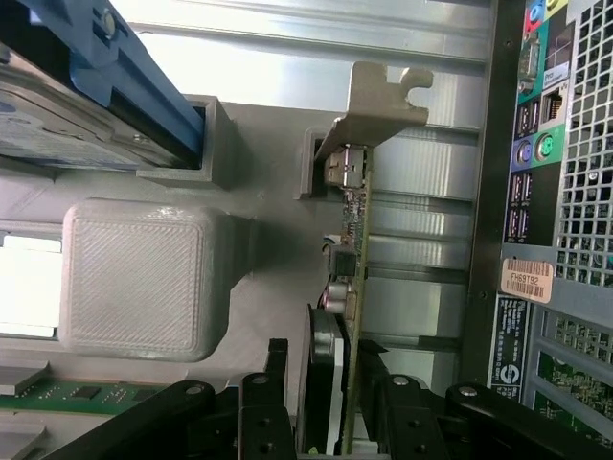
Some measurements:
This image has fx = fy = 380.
3D distance between the spot at pixel column 267, row 257 and the spot at pixel column 357, row 41 - 5.1 in
range to the spot at pixel column 154, row 31 - 8.2 in
larger camera distance the spot at pixel column 430, row 434 or the spot at pixel column 156, row 134 - the spot at pixel column 156, row 134
sensor-to-spot at pixel column 192, row 277 distance - 2.5 in
the spot at pixel column 267, row 257 range from camera - 8.1 in
nearer to lens (the spot at pixel column 357, row 41 / the spot at pixel column 168, row 287) - the spot at pixel column 168, row 287
the spot at pixel column 430, row 434 ↔ the spot at pixel column 192, row 277 distance - 2.3 in
Euclidean distance the spot at pixel column 168, row 287 to the spot at pixel column 154, row 31 - 7.8 in
